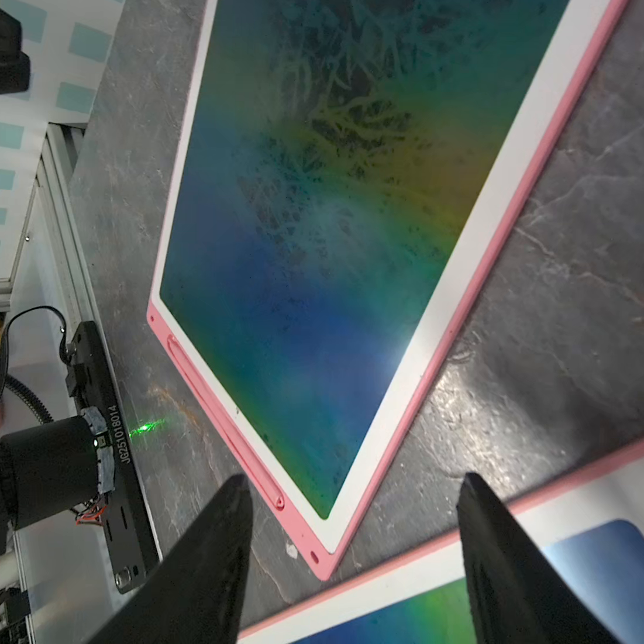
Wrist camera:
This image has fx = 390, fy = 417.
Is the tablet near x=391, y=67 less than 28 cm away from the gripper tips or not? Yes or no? Yes.
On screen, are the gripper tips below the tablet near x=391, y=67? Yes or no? Yes.
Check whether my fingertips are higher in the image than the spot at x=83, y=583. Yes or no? Yes.
